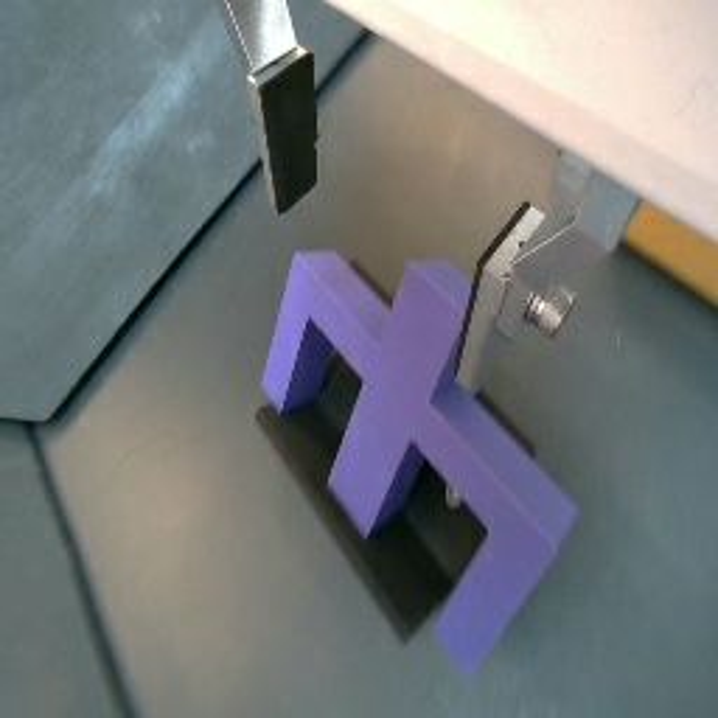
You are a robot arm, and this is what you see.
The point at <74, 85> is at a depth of 30.8 centimeters.
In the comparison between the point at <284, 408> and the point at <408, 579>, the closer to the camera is the point at <408, 579>.
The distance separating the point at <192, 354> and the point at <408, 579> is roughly 19.8 centimeters.
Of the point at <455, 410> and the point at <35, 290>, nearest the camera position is the point at <455, 410>.
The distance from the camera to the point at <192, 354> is 31.9 centimeters.
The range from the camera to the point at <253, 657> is 24.5 centimeters.
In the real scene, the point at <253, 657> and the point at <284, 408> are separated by 10.7 centimeters, point to point.
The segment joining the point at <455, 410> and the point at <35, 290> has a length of 30.8 centimeters.
